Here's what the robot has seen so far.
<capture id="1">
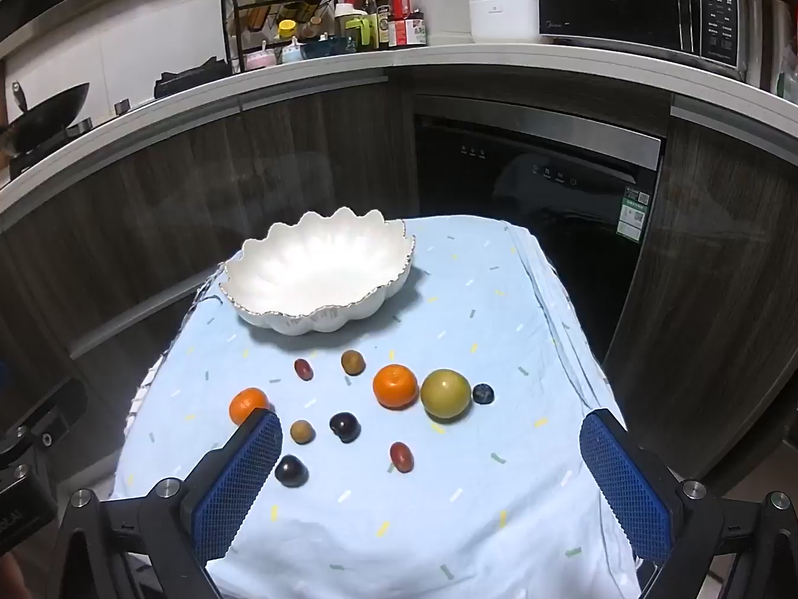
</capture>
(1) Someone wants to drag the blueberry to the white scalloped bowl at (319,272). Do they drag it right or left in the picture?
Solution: left
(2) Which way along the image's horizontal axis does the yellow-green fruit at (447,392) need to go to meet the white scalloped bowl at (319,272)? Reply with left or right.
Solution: left
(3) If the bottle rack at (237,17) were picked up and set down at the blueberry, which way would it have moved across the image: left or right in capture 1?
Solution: right
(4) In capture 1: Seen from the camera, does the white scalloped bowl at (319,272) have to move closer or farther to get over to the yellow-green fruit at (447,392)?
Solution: closer
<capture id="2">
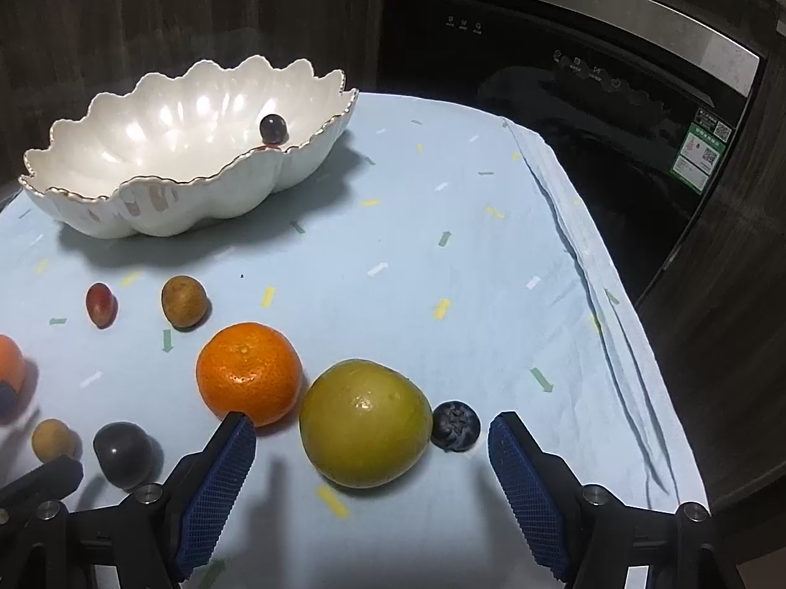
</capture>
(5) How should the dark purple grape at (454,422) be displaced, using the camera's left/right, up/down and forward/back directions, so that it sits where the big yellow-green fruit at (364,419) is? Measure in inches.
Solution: left 1.4, up 0.4 and back 1.3
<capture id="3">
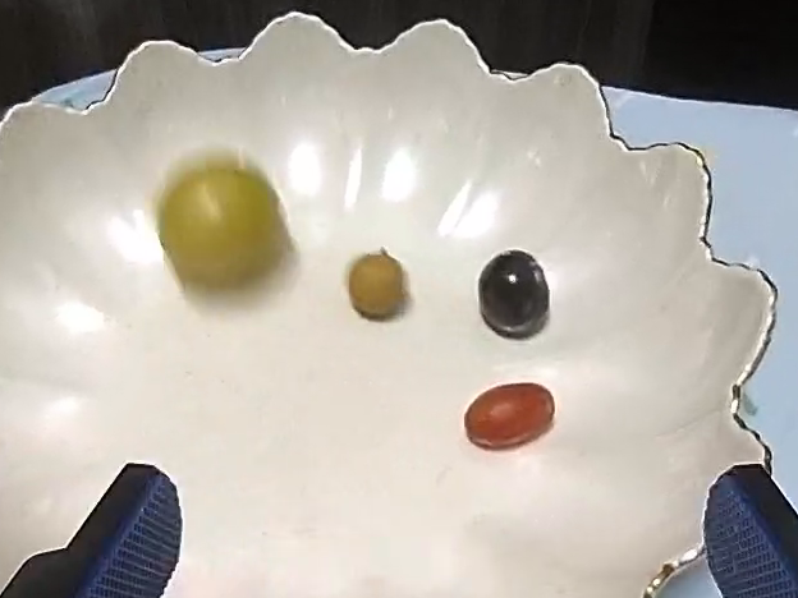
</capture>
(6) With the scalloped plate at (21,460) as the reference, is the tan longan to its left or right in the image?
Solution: right
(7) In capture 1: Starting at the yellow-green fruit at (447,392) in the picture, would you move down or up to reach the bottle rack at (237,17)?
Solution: up
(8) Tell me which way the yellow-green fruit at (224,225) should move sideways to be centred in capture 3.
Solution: right
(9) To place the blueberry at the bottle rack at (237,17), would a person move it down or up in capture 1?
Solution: up
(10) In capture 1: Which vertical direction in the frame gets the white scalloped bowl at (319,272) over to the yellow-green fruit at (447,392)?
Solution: down
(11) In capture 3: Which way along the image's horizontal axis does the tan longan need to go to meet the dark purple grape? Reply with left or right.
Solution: right
